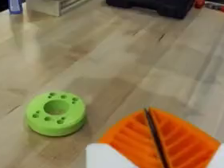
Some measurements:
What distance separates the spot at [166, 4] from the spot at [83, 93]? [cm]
42.7 cm
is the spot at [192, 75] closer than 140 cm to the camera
Yes
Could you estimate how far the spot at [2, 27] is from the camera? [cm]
69.4 cm
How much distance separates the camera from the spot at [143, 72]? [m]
0.569 m
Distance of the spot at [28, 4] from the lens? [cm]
79.6 cm
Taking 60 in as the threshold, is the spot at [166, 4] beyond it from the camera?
No
